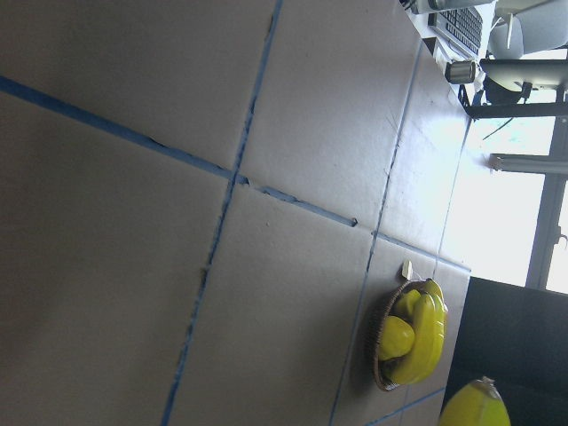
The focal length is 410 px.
[request] How wide does the hand have to open to take the round yellow lemon-like fruit located at (397, 337) in centimeters? A rough figure will do. Digits only.
[reply] 6
